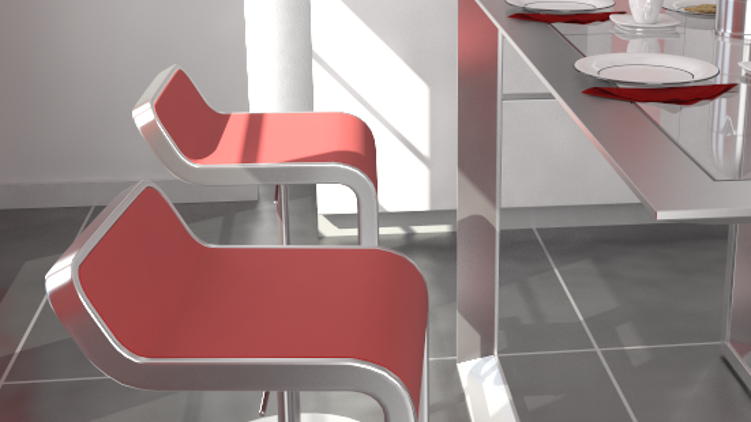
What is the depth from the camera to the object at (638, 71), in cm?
179.3
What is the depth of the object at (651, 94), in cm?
166.3
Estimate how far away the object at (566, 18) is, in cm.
224.2
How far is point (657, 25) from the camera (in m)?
2.191
